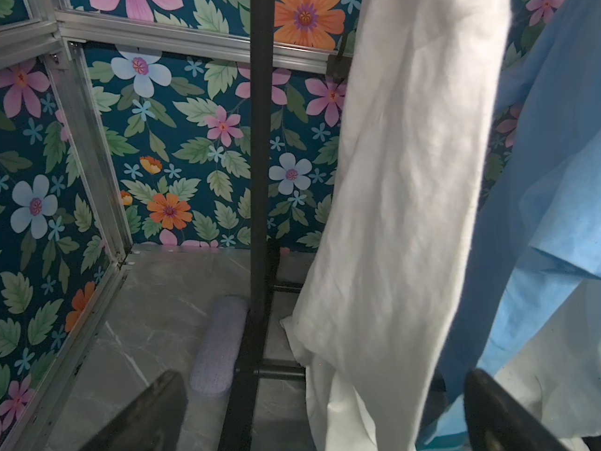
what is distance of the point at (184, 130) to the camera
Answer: 57.0 cm.
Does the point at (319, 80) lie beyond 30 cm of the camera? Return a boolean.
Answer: True
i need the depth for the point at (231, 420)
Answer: 43.5 cm.
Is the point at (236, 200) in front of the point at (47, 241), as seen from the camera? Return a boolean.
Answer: False
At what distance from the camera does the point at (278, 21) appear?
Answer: 45.9 cm.
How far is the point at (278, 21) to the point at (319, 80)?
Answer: 10.2 cm.
